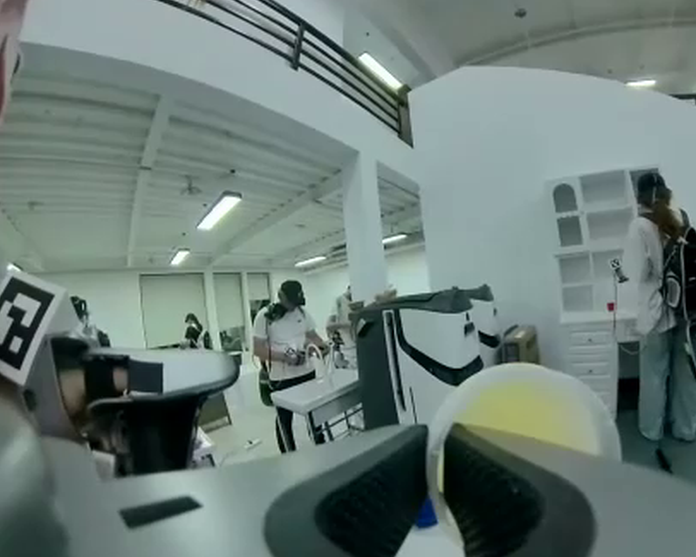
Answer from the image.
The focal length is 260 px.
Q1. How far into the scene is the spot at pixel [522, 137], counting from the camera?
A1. Close to 188 cm.

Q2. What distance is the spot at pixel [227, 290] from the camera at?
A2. It's 586 cm away.

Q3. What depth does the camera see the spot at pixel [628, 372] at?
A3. Looks like 119 cm.

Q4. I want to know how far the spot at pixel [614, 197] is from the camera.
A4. Somewhere near 123 cm.

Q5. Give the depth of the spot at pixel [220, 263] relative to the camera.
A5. It's roughly 570 cm from the lens.

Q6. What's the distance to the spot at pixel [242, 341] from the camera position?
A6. Depth: 585 cm.

